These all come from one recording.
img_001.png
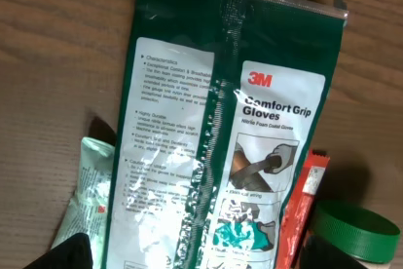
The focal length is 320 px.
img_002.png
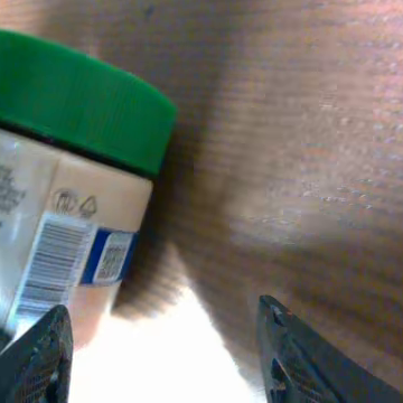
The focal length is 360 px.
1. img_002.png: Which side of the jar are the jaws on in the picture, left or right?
right
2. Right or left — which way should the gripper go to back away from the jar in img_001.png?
left
